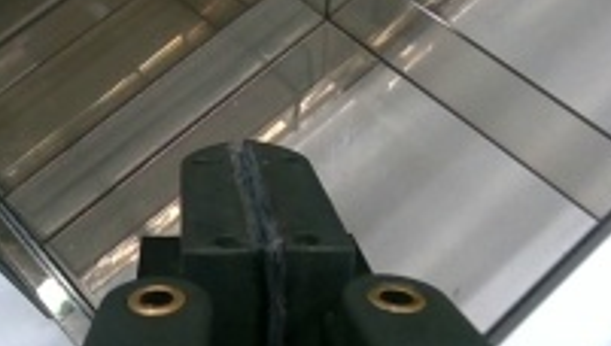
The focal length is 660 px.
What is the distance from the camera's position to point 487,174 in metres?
0.161

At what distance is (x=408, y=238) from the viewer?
0.152 meters

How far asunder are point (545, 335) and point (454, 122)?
0.181 feet

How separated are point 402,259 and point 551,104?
0.055 meters

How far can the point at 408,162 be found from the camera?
163 millimetres

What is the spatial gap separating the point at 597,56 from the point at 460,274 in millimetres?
70

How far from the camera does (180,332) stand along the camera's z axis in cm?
7.0

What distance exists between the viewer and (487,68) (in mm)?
177

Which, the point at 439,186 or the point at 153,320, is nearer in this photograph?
the point at 153,320

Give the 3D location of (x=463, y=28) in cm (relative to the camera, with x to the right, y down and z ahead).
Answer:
(4.0, -3.7, 18.5)

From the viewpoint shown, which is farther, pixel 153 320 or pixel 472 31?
pixel 472 31

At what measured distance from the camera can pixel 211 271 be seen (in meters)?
0.083

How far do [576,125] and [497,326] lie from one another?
5.5 centimetres

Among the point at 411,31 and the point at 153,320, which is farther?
the point at 411,31

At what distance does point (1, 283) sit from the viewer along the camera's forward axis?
0.148 meters

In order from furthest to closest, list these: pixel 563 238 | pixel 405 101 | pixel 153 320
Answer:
pixel 405 101, pixel 563 238, pixel 153 320

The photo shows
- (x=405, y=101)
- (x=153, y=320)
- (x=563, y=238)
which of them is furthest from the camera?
(x=405, y=101)

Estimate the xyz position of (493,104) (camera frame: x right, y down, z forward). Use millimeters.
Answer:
(45, -16, 171)

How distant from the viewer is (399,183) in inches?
6.30

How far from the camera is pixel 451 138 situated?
166 millimetres

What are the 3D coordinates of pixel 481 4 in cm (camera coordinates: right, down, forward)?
(4.5, -4.4, 19.0)

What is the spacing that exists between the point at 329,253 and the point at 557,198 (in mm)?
88

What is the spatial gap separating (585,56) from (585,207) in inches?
1.72
